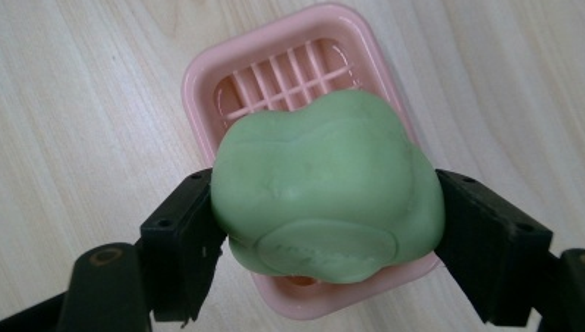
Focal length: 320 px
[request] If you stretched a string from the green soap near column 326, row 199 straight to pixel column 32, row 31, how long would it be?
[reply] Roughly 19.1 cm.
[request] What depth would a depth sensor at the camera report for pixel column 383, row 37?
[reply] Roughly 16.0 cm.
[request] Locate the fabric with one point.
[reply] Not in the image.
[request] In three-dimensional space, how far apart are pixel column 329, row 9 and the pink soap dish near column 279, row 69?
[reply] Roughly 3.2 cm.
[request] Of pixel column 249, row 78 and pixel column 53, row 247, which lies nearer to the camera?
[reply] Pixel column 249, row 78.
